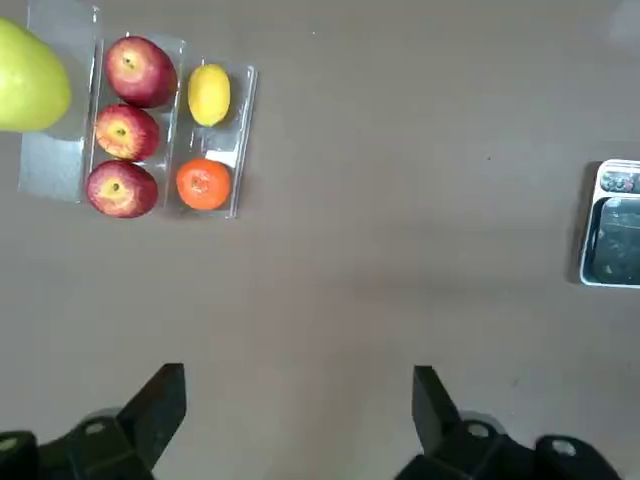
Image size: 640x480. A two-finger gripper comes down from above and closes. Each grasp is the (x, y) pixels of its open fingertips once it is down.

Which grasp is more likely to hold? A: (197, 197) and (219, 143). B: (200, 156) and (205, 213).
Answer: B

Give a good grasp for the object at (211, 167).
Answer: [[205, 153], [205, 215]]

